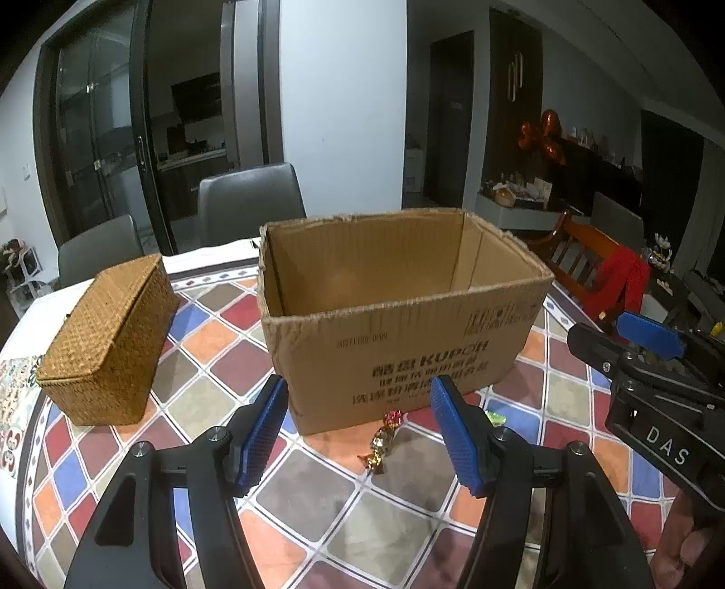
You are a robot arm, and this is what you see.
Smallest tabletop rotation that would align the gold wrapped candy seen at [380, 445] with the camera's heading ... 24°
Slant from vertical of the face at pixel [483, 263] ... 0°
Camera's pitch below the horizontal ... 37°
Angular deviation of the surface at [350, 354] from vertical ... 1°
